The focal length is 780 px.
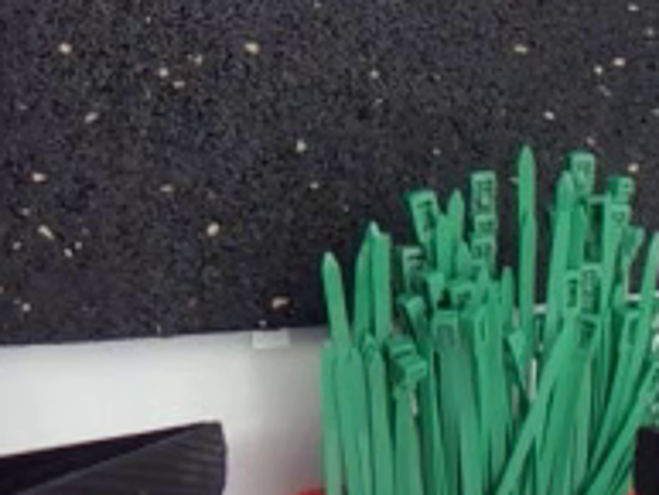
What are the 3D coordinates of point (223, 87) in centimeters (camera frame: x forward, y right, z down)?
(29.4, -4.2, -6.1)

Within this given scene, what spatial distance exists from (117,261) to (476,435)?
0.478ft

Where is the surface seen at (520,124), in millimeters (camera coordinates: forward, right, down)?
(322, 81, -53)

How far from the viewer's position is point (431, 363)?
8.77 inches

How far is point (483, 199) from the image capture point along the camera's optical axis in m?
0.236

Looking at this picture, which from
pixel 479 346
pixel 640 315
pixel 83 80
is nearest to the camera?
pixel 479 346

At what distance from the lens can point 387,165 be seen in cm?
30.9

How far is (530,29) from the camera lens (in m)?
0.322

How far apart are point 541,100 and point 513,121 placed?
0.017 metres

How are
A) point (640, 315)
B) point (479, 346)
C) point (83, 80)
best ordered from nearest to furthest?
point (479, 346), point (640, 315), point (83, 80)

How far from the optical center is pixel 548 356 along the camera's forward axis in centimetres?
23.0

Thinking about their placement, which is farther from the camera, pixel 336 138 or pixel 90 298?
pixel 336 138

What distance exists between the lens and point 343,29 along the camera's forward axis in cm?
30.4

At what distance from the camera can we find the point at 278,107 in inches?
11.77

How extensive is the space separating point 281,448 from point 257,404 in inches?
0.83

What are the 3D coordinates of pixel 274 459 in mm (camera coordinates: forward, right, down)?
(311, -24, 86)

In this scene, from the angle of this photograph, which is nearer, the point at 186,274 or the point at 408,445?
the point at 408,445

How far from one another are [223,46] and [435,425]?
16.4 centimetres

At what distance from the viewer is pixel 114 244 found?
0.286 m

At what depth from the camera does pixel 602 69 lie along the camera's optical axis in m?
0.331

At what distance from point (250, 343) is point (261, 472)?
0.177 ft

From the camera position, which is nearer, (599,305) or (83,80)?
(599,305)

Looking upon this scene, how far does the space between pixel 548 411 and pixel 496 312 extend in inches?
1.72
